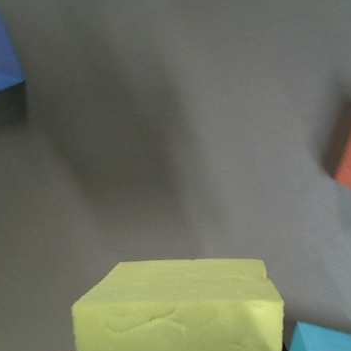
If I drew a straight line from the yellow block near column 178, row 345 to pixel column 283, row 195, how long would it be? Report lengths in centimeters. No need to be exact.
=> 20 centimeters.
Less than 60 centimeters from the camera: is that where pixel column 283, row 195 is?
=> Yes.
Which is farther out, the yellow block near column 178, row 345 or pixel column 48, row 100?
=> Pixel column 48, row 100.
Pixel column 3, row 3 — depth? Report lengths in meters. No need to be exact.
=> 0.32 meters.
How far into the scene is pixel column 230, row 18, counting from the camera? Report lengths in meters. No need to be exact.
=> 0.29 meters.
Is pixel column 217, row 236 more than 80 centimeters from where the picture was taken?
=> No.
